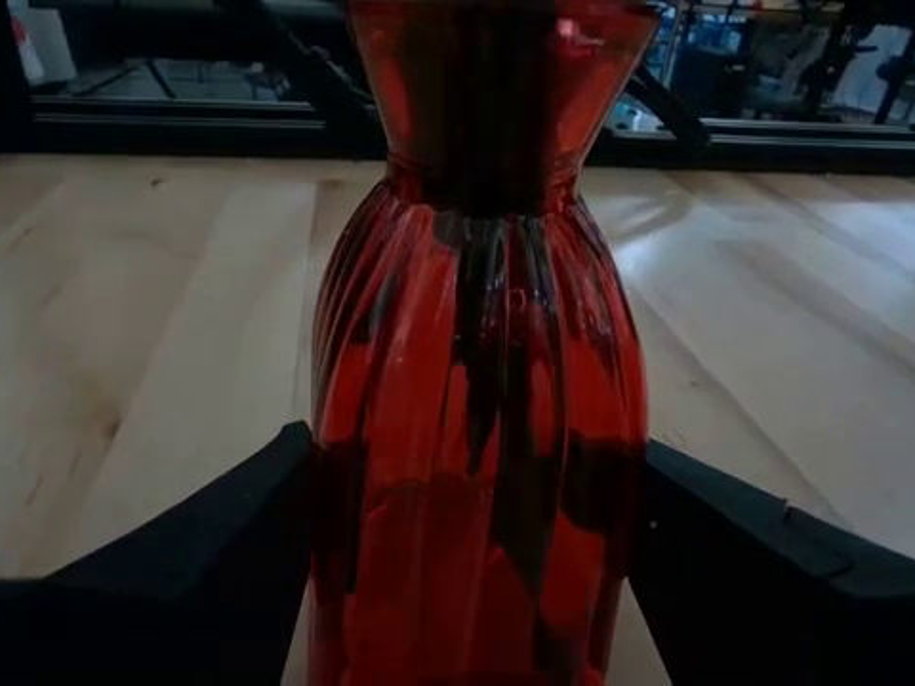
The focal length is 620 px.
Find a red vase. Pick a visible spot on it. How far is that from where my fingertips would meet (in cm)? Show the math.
Where the fingertips would meet: pixel (468, 451), depth ~ 10.9 cm
Red vase: pixel (481, 412), depth ~ 8.1 cm
Ahead = object depth - fingertip depth = 8.1 - 10.9 = -2.8 cm
Right of the fingertips ~ -0.1 cm
Down from the fingertips ~ -1.0 cm
Distance = sqrt(ahead**2 + right**2 + down**2) = sqrt((-2.8)**2 + (-0.1)**2 + (-1.0)**2) = 3.0 cm
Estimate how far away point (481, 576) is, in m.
0.085
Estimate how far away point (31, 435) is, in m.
0.156
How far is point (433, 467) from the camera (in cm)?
8.3
